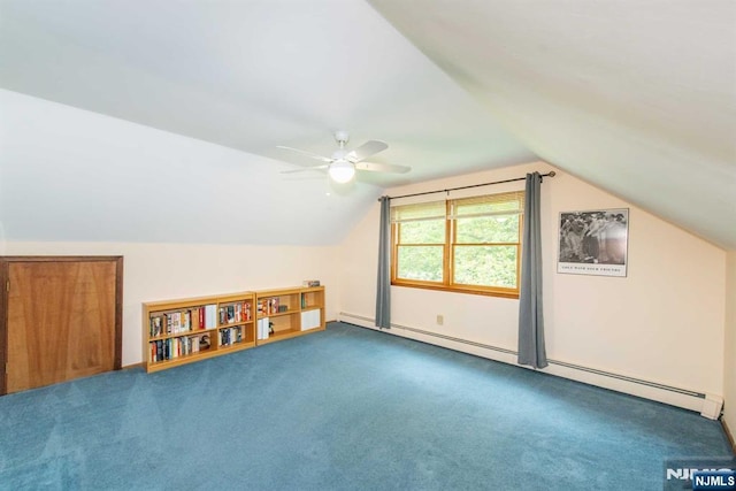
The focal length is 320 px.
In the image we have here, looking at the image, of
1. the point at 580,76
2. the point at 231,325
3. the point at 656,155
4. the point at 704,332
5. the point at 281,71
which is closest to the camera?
the point at 580,76

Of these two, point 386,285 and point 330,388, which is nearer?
point 330,388

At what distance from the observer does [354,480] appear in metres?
2.03

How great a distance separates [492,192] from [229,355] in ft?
13.6

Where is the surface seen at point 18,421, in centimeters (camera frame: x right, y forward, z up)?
(-289, 264, -146)

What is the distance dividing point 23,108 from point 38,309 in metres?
2.11

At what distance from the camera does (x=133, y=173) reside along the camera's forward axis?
10.2ft

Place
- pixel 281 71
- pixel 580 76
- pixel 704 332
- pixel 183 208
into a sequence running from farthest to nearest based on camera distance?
pixel 183 208 → pixel 704 332 → pixel 281 71 → pixel 580 76

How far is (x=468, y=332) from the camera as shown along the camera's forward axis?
173 inches

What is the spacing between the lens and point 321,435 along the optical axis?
248 centimetres

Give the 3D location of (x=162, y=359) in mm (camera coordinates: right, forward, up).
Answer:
(-2494, 3863, -1383)

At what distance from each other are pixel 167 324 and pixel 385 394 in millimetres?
2860

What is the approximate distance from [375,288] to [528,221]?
109 inches

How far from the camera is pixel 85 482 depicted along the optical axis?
1988 mm

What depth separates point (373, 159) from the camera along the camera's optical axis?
3.74 meters

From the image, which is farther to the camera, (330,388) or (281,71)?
(330,388)

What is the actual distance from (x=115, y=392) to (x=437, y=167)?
429 centimetres

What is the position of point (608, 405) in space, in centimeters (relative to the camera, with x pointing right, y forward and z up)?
(227, 300, -151)

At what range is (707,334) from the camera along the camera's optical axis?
9.43ft

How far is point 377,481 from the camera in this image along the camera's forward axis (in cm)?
202

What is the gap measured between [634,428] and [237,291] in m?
4.82

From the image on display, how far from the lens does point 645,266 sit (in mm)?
3158

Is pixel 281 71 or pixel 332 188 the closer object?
pixel 281 71
